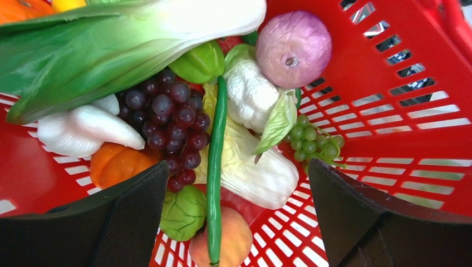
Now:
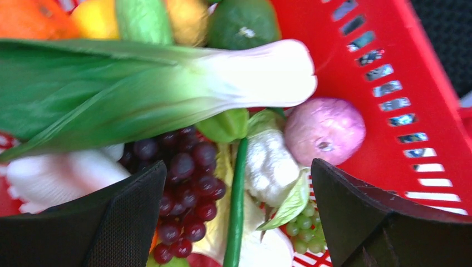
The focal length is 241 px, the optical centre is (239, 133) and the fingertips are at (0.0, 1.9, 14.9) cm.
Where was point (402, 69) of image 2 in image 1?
out of view
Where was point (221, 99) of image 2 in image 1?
[177, 38]
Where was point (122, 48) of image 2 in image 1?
[74, 12]
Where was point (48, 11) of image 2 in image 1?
[27, 3]
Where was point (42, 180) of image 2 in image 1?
[63, 138]
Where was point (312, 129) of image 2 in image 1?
[274, 47]
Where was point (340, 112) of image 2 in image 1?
[297, 23]
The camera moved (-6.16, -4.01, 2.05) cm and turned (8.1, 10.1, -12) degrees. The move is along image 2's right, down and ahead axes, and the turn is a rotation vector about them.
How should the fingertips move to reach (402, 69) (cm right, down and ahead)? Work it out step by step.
Same point in image 1: out of view, so can't triangulate
Estimated depth ~ 19.2 cm
Right of the camera ~ 13.1 cm
Down from the camera ~ -5.2 cm
Offset = (right, down, depth) - fingertips = (13.1, -5.2, 19.2) - (0.0, 1.9, 14.9) = (13.1, -7.1, 4.3) cm
Would the fingertips close on that exact spot? no
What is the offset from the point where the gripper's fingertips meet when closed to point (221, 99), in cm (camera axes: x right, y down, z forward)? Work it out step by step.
Same point in image 1: (177, 38)
Lens distortion: small
With the camera's turn undone = (177, 38) rotated by (-8.1, -10.1, 12) degrees = (152, 56)
Shift in x = 152 - 221 = -69 px
Pixels from centre = 152 - 239 = -87 px
Depth = (focal length * move right - pixels from centre * move ahead) / shift = (241 * (-6.16) - (-87) * 2.05) / (-69) = (-1484.56 - (-178.35)) / (-69) = -1306.21 / (-69) = 18.9 cm
Right of the camera = (x - centre x) * depth / focal length = (221 - 239) * 18.9 / 241 = -1.4 cm
Down from the camera = (y - centre y) * depth / focal length = (99 - 133) * 18.9 / 241 = -2.7 cm
Offset = (right, down, depth) - fingertips = (-1.4, -2.7, 18.9) - (0.0, 1.9, 14.9) = (-1.4, -4.6, 4.0) cm
Would the fingertips close on that exact spot? no
